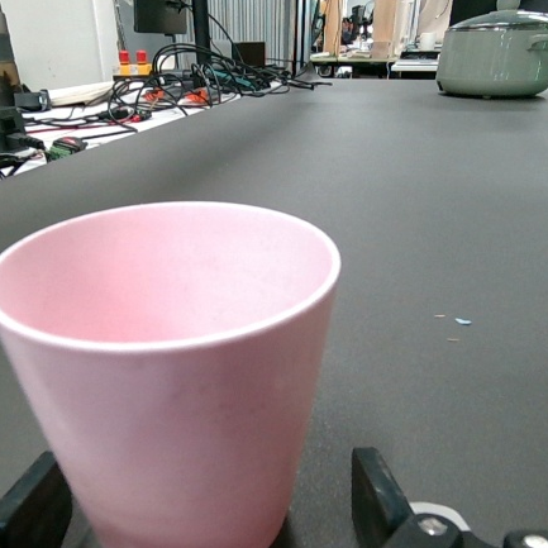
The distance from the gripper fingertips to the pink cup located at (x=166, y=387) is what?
The pink cup located at (x=166, y=387) is 96 millimeters away.
